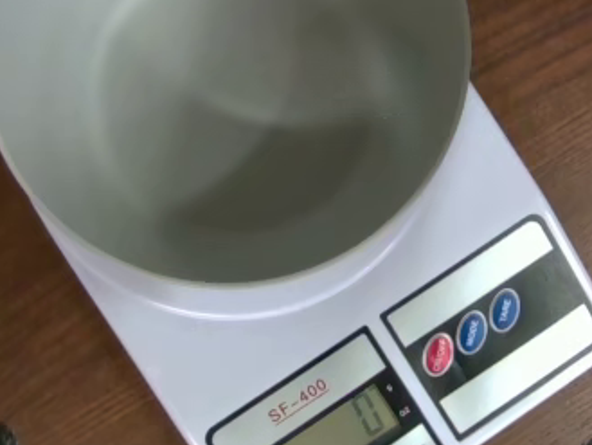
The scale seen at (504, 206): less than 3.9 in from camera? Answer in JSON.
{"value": false}
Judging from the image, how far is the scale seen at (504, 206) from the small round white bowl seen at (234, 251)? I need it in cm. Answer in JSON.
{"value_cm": 10.2}
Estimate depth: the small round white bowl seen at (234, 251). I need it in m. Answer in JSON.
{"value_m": 0.162}
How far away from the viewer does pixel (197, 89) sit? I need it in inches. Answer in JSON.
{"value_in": 7.4}
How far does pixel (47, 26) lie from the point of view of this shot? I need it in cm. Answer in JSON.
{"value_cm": 16.4}
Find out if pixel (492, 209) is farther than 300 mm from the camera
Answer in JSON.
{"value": false}
